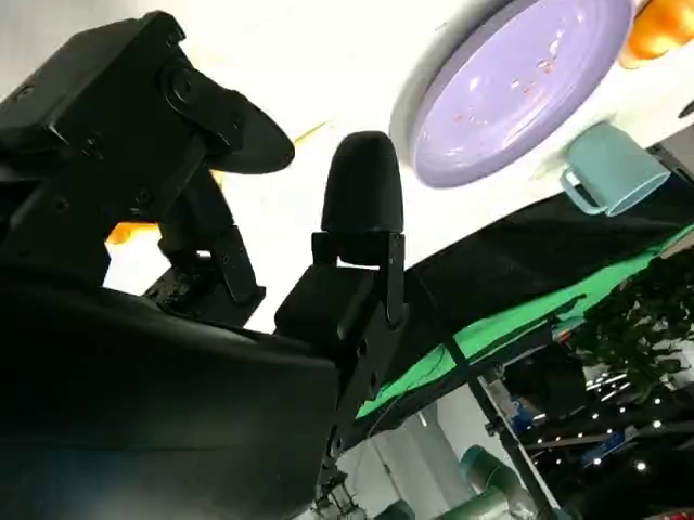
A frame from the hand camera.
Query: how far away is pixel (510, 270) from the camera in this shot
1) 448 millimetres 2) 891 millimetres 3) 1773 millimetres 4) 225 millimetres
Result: 2
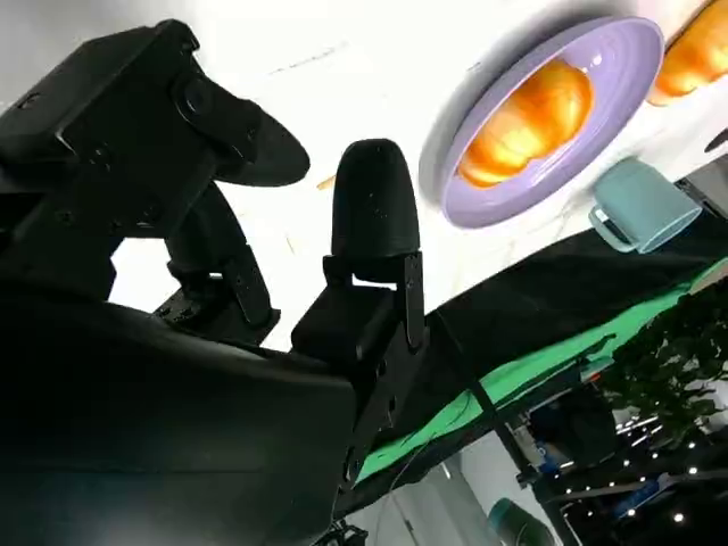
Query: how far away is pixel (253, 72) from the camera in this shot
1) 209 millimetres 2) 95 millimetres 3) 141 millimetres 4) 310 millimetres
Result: 1
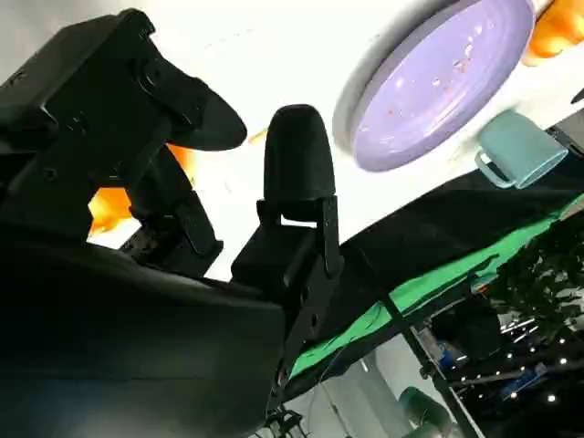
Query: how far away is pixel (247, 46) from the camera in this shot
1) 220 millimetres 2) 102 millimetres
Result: 1
